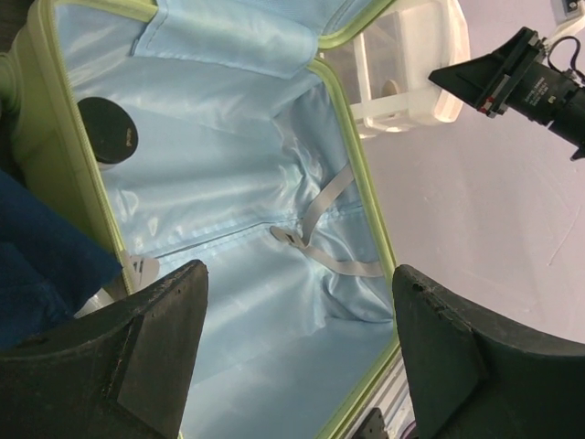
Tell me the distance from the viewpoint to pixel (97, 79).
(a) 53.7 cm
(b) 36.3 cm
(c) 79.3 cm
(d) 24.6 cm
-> (b)
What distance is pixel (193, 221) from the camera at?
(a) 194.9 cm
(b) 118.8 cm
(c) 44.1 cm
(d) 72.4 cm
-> (c)
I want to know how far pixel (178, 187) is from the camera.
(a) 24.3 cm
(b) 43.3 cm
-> (b)
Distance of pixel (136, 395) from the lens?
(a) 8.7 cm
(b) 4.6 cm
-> (a)
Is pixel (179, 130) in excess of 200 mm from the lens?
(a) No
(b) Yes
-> (b)
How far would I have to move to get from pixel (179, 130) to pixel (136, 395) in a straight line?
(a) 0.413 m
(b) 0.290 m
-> (a)
